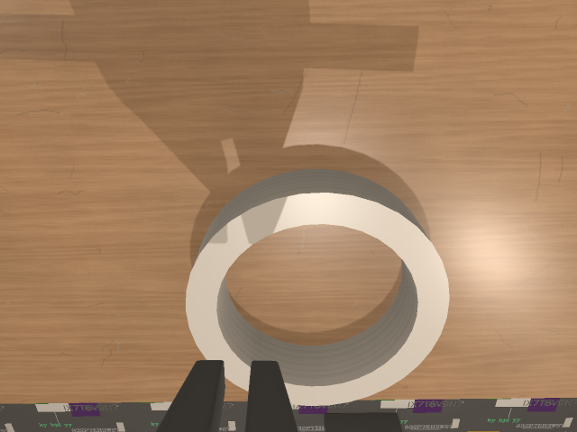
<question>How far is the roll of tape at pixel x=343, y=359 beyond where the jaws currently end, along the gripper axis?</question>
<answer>6.0 cm.</answer>
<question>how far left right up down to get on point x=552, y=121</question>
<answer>Right by 10.9 cm, then up by 5.1 cm.</answer>
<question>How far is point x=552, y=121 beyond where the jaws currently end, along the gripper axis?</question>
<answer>6.9 cm.</answer>
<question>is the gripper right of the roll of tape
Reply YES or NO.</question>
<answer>NO.</answer>
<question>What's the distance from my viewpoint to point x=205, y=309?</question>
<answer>15.7 cm.</answer>
